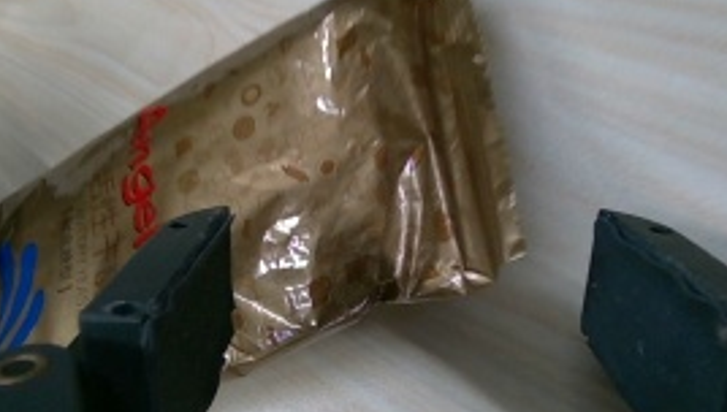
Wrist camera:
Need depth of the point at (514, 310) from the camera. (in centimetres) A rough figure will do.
The distance between the lens and the point at (514, 310) is 13 centimetres.
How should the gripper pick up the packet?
It should close gently around the packet so that the thin wrapper doesn't tear and whatever is inside isn't crushed.
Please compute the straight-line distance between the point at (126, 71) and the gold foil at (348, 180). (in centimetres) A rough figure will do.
The gold foil at (348, 180) lies at a distance from the point at (126, 71) of about 13 centimetres.
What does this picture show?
A shiny gold-brown packet with red lettering lies on a pale wood-grain surface, with the dark jaws of a gripper in the foreground.
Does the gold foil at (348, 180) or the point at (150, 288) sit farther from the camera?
For the gold foil at (348, 180) versus the point at (150, 288), the deeper object is the gold foil at (348, 180).
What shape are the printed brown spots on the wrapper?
Many of them are round or oval.
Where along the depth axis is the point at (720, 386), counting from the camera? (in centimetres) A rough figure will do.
The point at (720, 386) appears at a camera distance of 7 centimetres.
